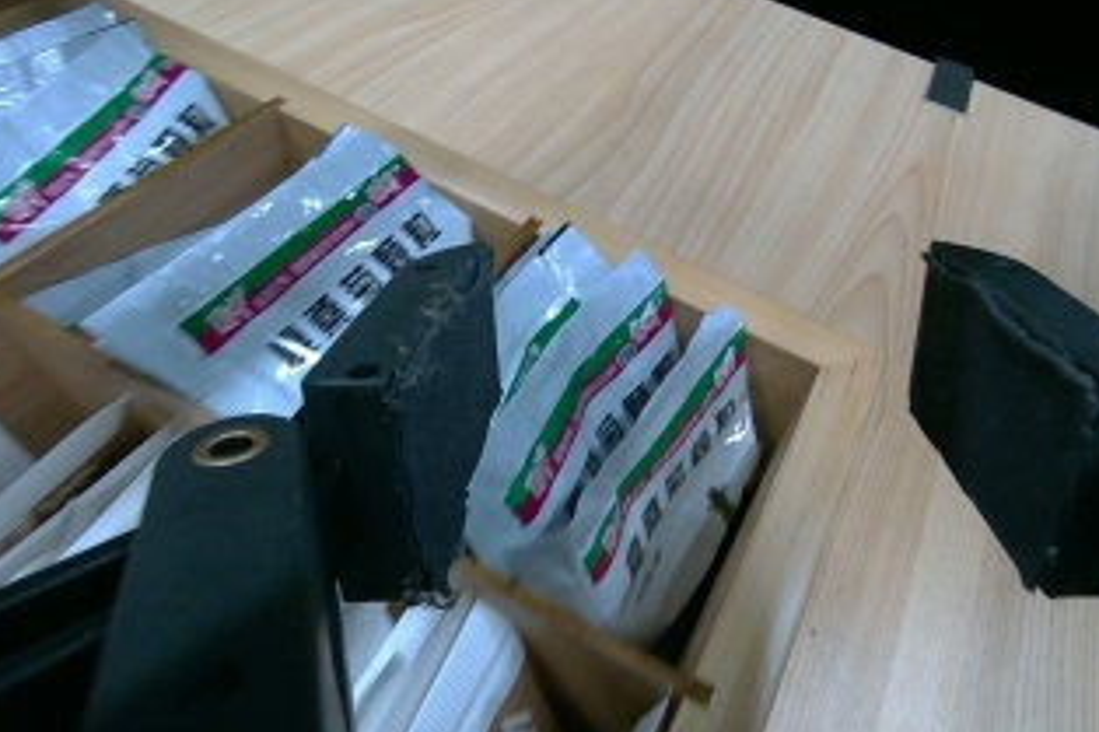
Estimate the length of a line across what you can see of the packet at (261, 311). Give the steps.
Physical size ≈ 6.4 cm
Endpoints: (166, 382), (431, 188)
Size in the image = √((431 − 166)² + (382 − 188)²) = 328 px
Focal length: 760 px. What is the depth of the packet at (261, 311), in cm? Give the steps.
Depth = focal length × physical size / size in the image = 760 × 6.4 / 328 = 14.8 cm
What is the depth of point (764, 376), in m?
0.160
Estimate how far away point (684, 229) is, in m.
0.284
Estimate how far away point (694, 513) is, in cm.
15.0
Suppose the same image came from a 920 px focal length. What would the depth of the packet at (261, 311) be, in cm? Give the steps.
Depth = focal length × physical size / size in the image = 920 × 6.4 / 328 = 18.0 cm
